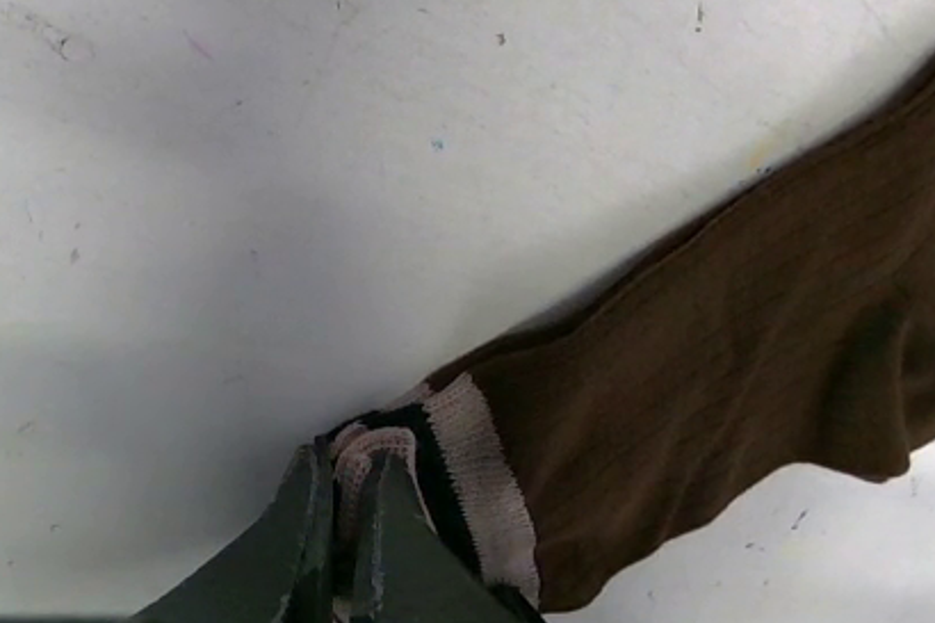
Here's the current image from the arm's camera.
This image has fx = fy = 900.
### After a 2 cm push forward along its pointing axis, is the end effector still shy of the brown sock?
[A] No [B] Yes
[B] Yes

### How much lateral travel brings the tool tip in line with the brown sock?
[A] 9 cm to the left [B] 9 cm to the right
[B] 9 cm to the right

